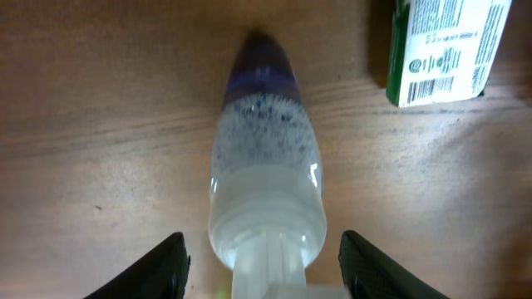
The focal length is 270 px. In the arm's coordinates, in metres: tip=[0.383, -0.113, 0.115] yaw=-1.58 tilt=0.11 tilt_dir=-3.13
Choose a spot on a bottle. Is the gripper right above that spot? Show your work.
Bottle: at (268, 223)
Where the gripper would land: (265, 105)
Offset right in the image: about 0.002 m
Offset up in the image: about 0.018 m (measured parallel to the ground, though from here the point appears below the landing spot)
Image right, in the arm's axes = (cos(yaw), sin(yaw)) = (cos(-1.58), sin(-1.58)) = (-0.009, -1.000)
Image up, in the arm's axes = (-sin(yaw), cos(yaw)) = (1.000, -0.009)
Move = offset right * image right + offset up * image up = 0.002 * (-0.009, -1.000) + 0.018 * (1.000, -0.009) = (0.018, -0.002) m
Goal = tip + move = (0.383, -0.113) + (0.018, -0.002) = (0.401, -0.115) m
Length of the move = sqrt(0.018^2 + (-0.002)^2) = 0.018 m
Lined up (within 0.02 m)? 0.018 < 0.02, so yes
